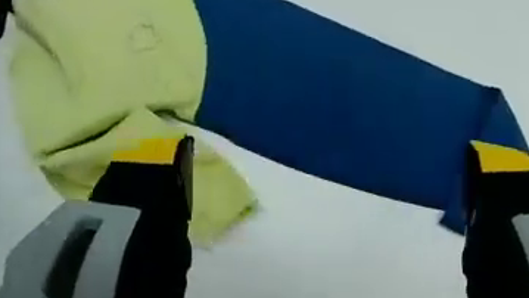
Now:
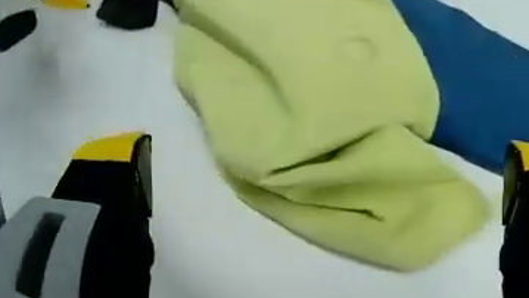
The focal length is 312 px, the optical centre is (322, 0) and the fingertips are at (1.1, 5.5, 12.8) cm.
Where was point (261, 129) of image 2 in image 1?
[52, 119]
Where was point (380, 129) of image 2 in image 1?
[131, 111]
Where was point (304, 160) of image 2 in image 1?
[71, 142]
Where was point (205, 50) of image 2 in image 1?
[29, 53]
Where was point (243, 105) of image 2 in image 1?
[46, 99]
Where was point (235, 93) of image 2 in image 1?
[42, 89]
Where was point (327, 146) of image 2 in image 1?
[86, 129]
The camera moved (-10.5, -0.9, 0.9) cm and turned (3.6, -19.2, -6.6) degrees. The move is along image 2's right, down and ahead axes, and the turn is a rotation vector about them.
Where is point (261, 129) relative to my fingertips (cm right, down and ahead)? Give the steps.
Same point in image 1: (52, 119)
Lens distortion: too large to triangulate
Depth ≈ 19.6 cm
Right of the camera ≈ -4.1 cm
Down from the camera ≈ 8.7 cm
From the fingertips = (right, down, depth) - fingertips = (-4.1, 8.7, 19.6) - (1.1, 5.5, 12.8) = (-5.2, 3.2, 6.8) cm
If I closed now, would that point be between the fingertips? no
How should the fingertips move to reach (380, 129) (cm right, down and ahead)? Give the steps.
Same point in image 1: (131, 111)
Lens distortion: too large to triangulate
Depth ≈ 17.3 cm
Right of the camera ≈ 3.5 cm
Down from the camera ≈ 7.7 cm
From the fingertips = (right, down, depth) - fingertips = (3.5, 7.7, 17.3) - (1.1, 5.5, 12.8) = (2.4, 2.2, 4.5) cm
If I closed now, would that point be between the fingertips? no
